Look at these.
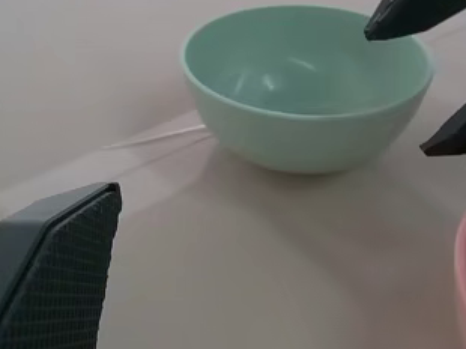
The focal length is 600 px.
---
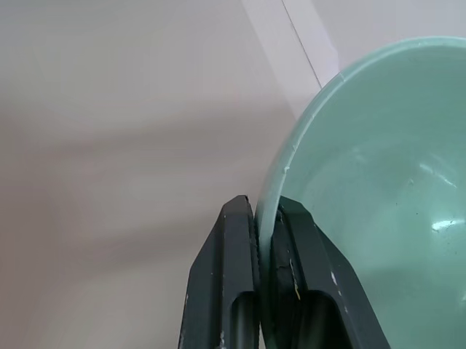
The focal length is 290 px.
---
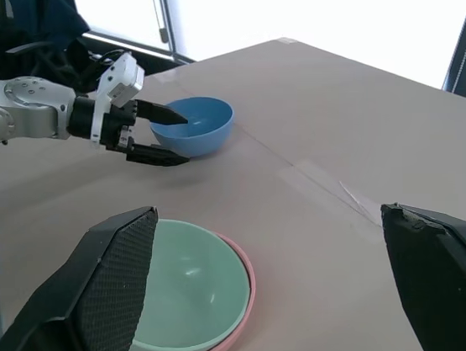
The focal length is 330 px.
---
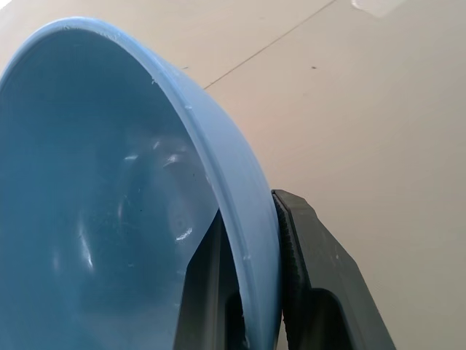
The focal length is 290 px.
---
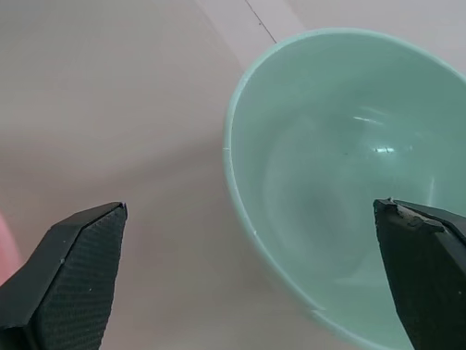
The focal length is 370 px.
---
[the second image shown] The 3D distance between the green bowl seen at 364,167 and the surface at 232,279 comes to 8.7 centimetres.
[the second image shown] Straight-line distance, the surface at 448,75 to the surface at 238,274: 9.9 centimetres.
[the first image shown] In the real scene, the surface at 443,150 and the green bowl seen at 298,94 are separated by 15.6 centimetres, point to point.
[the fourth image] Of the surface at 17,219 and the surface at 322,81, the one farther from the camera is the surface at 322,81.
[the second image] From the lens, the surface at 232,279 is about 6.0 centimetres away.
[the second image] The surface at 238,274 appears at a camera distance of 6.1 centimetres.
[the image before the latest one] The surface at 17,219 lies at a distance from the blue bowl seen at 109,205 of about 4.3 centimetres.
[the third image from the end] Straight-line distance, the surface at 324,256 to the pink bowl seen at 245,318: 12.7 centimetres.
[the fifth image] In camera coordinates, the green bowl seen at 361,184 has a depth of 19.0 centimetres.
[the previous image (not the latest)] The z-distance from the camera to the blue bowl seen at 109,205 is 14.6 centimetres.
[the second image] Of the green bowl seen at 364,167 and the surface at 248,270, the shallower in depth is the surface at 248,270.
